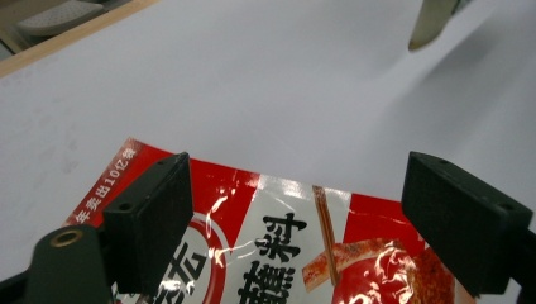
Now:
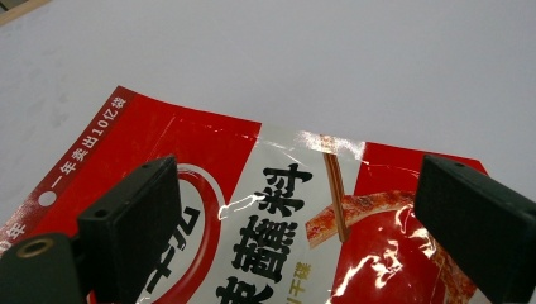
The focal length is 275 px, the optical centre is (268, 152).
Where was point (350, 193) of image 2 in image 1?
[340, 240]
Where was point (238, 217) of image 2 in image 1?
[241, 263]
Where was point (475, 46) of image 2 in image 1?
[442, 103]
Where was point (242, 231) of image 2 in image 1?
[245, 275]
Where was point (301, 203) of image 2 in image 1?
[297, 250]
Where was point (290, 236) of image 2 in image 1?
[288, 280]
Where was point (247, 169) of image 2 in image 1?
[248, 217]
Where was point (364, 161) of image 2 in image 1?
[351, 210]
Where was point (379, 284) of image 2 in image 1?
out of view
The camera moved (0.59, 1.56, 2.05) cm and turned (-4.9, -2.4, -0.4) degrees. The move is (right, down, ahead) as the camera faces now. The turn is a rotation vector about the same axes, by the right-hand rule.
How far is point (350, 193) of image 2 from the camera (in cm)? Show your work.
Match in image 1: (340, 240)
Lens distortion: small
With the camera's turn undone = (340, 240) rotated by (4.9, 2.4, 0.4) degrees = (350, 216)
Disparity in y = 216 − 193 = 23 px
Pixels from centre = 216 − 152 = 64 px
Depth = (focal length × move down − pixels from centre × move ahead) ÷ disparity = (275 × 1.56 − 64 × 2.05) ÷ 23 = (429 − 131.2) ÷ 23 = 297.8 ÷ 23 = 12.9 cm
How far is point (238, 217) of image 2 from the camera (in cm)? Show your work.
Match in image 1: (241, 263)
Lens distortion: small
With the camera's turn undone = (241, 263) rotated by (4.9, 2.4, 0.4) degrees = (253, 236)
Disparity in y = 236 − 217 = 19 px
Pixels from centre = 236 − 152 = 84 px
Depth = (focal length × move down − pixels from centre × move ahead) ÷ disparity = (275 × 1.56 − 84 × 2.05) ÷ 19 = (429 − 172.2) ÷ 19 = 256.8 ÷ 19 = 13.5 cm
